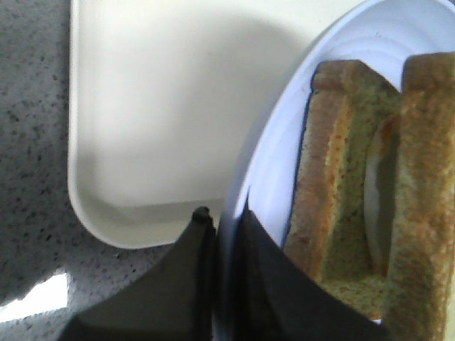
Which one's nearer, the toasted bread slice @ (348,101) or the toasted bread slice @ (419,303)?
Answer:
The toasted bread slice @ (419,303)
